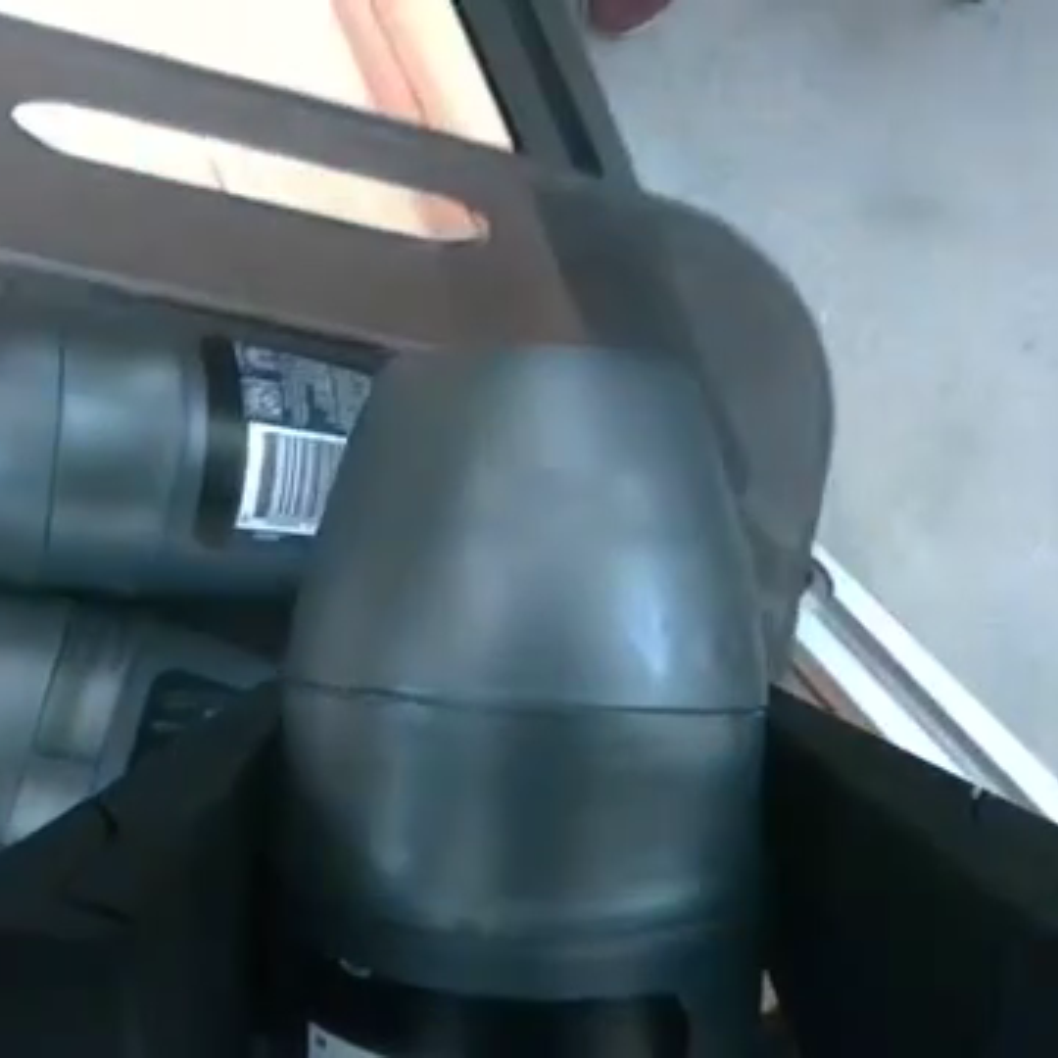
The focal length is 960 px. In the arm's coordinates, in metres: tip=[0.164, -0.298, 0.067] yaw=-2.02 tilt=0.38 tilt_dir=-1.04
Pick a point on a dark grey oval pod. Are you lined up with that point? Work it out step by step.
Dark grey oval pod: at (530, 680)
Where the gripper would land: (512, 705)
Offset right in the image ≈ -0.007 m
Offset up in the image ≈ 0.009 m
Image right, in the arm's axes = (cos(yaw), sin(yaw)) = (cos(-2.02), sin(-2.02)) = (-0.434, -0.901)
Image up, in the arm's axes = (-sin(yaw), cos(yaw)) = (0.901, -0.434)
Move = offset right × image right + offset up × image up = -0.007 × (-0.434, -0.901) + 0.009 × (0.901, -0.434) = (0.011, 0.002) m
New position = tip + move = (0.164, -0.298) + (0.011, 0.002) = (0.175, -0.296) m
Distance to move = √(0.011² + 0.002²) = 0.011 m
Lined up (within 0.02 m)? 0.011 < 0.02, so yes
